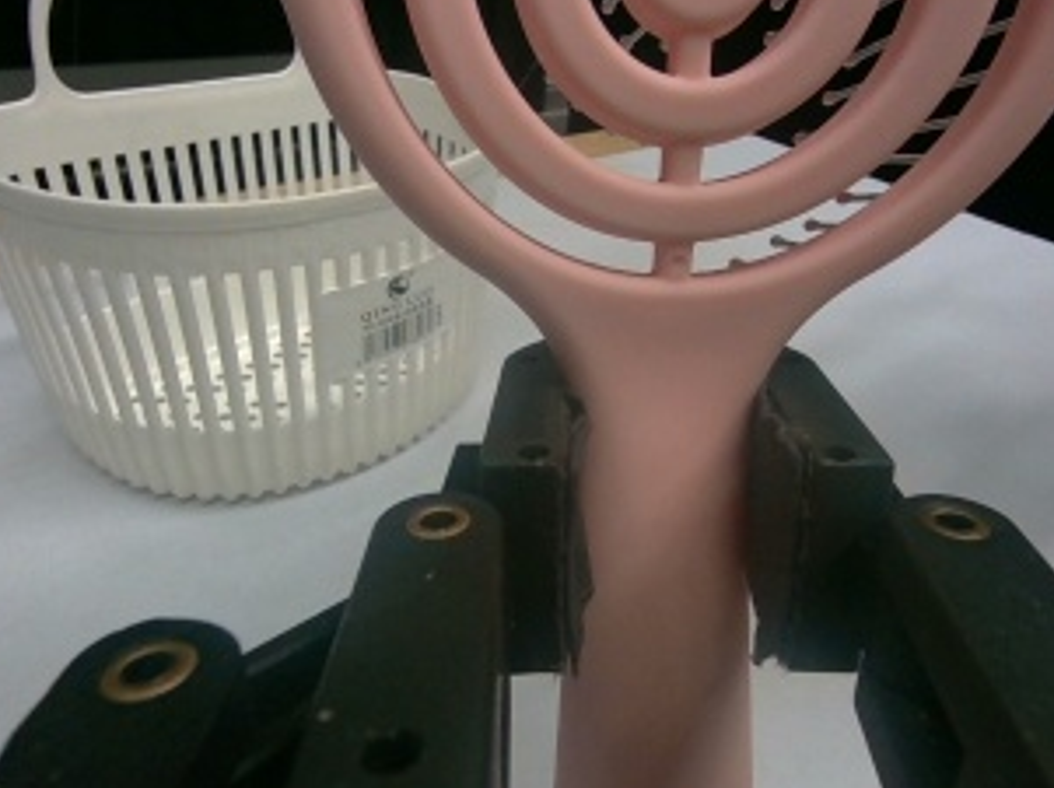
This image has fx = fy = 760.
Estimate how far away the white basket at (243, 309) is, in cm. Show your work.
Actual size ≈ 15.2 cm
Edge pixels: (35, 65), (360, 465)
Size in the image = √((360 - 35)² + (465 - 65)²) = 515 px
Distance = focal length · actual size / size in the image = 760 · 15.2 / 515 = 22.4 cm
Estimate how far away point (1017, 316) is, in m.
0.413
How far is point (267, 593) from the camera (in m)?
0.212
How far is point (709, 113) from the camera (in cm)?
7.4
